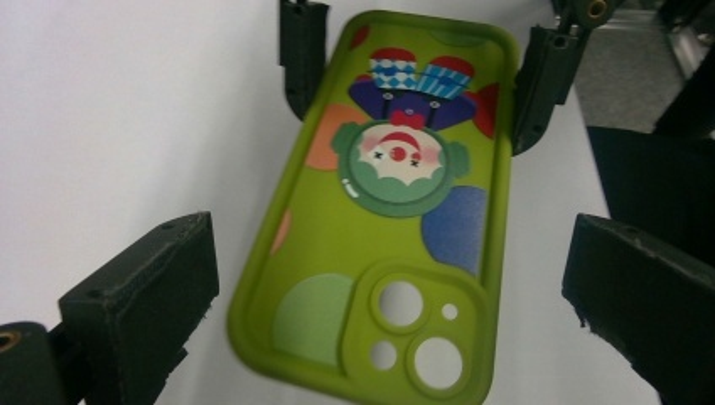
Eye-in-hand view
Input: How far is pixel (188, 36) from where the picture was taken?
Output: ~27.6 cm
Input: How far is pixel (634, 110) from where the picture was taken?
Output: ~105.7 cm
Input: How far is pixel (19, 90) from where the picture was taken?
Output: ~25.0 cm
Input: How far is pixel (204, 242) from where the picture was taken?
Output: ~8.1 cm
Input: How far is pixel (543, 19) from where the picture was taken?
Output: ~29.5 cm
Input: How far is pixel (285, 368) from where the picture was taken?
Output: ~9.6 cm
